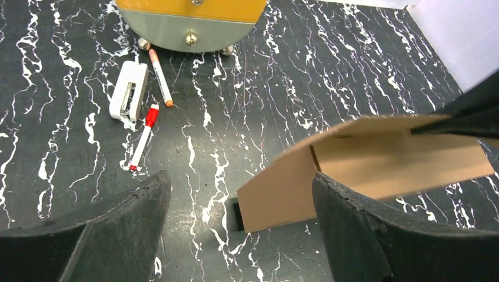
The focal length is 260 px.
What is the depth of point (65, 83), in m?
0.398
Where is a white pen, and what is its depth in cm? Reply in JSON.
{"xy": [158, 70], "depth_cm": 44.3}
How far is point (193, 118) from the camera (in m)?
0.432
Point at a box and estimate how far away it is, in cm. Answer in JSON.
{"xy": [390, 163], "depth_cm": 23.8}
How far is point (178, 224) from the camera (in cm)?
35.1
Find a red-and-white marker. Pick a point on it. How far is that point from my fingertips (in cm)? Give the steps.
Where the fingertips would meet: pixel (240, 173), depth ≈ 14.9 cm
Red-and-white marker: pixel (151, 117), depth ≈ 39.9 cm
Ahead = object depth - fingertip depth = 39.9 - 14.9 = 25.0 cm
Right of the fingertips ≈ -14.4 cm
Down from the fingertips ≈ -5.9 cm
Total distance = sqrt(ahead^2 + right^2 + down^2) = sqrt(25.0^2 + (-14.4)^2 + (-5.9)^2) = 29.4 cm
